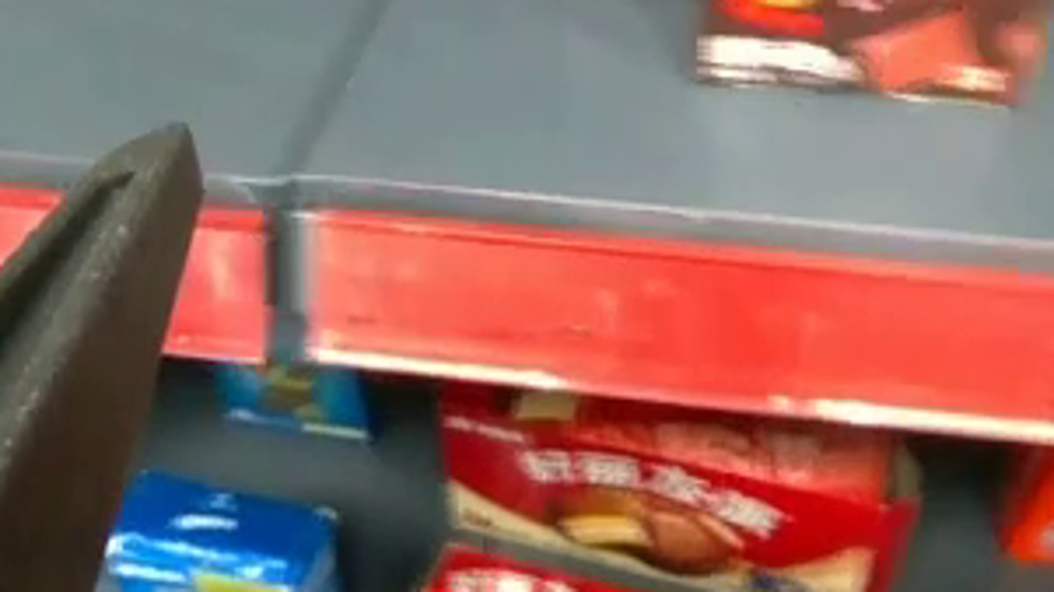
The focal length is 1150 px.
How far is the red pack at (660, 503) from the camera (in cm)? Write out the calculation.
Real size ≈ 25.1 cm
Endpoints: (451, 479), (910, 532)
Apparent size = sqrt((910 - 451)^2 + (532 - 479)^2) = 462 px
Distance = focal length * real size / apparent size = 1150 * 25.1 / 462 = 62.5 cm
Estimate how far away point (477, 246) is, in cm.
28.4
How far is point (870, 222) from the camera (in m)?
0.28
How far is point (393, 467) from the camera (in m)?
0.71
